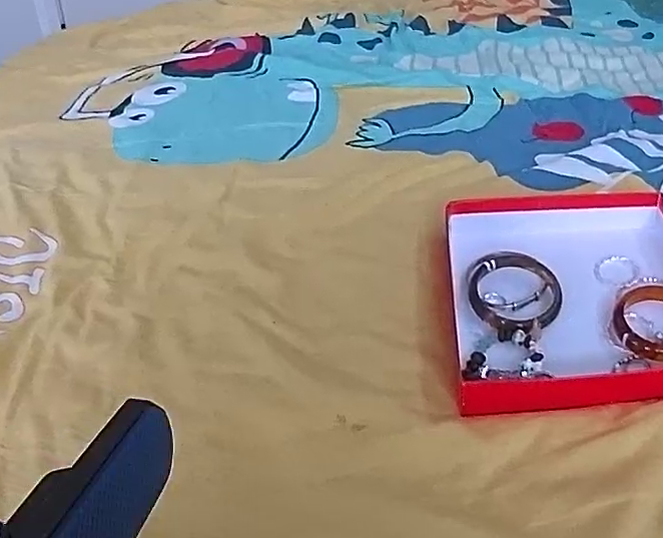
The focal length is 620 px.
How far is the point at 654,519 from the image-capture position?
0.311 meters

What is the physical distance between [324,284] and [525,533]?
0.899ft

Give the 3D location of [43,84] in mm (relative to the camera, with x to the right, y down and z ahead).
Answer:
(-560, -334, 1051)

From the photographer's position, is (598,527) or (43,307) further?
(43,307)

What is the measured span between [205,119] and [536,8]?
65.5 centimetres

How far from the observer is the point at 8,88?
42.31 inches

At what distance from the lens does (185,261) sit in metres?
0.576

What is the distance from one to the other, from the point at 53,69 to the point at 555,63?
95.2 cm

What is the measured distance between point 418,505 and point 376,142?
448 millimetres

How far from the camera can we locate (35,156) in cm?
78.8

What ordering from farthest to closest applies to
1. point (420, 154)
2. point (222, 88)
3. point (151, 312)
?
point (222, 88) > point (420, 154) > point (151, 312)

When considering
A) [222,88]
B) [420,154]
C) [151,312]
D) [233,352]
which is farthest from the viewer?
[222,88]

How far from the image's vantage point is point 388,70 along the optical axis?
0.861 metres

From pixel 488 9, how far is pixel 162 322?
86.9 centimetres

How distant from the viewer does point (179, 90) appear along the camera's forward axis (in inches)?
35.56

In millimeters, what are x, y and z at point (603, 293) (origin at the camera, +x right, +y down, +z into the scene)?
(220, 22, 469)

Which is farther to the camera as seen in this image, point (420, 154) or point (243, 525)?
point (420, 154)

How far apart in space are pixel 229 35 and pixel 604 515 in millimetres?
1033

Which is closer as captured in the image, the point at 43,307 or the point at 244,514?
the point at 244,514

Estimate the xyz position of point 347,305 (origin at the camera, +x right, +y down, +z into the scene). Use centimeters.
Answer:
(1.2, 2.9, 50.5)

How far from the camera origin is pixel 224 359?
1.560ft

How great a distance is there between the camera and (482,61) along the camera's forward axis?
851mm

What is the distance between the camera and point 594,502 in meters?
0.330
